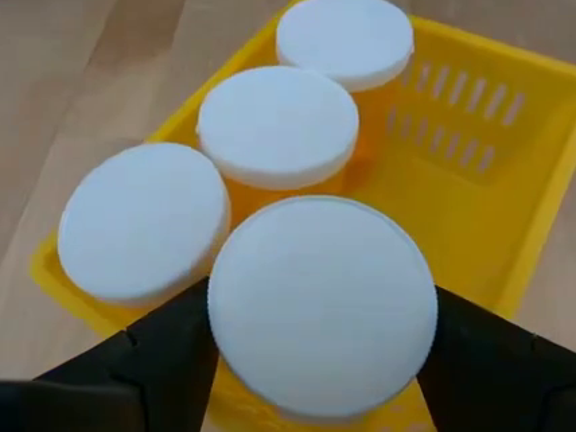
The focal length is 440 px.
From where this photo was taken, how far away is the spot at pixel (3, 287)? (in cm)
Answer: I'd say 16.8 cm.
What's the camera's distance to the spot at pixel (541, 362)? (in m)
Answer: It's roughly 0.065 m from the lens.
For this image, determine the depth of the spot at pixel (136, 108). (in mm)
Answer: Its depth is about 221 mm.
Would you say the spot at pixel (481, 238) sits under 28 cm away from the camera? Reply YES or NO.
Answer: YES.
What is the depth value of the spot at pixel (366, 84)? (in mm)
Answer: Estimated at 133 mm.
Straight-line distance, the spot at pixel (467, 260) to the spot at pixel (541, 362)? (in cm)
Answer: Roughly 10.9 cm in a straight line.
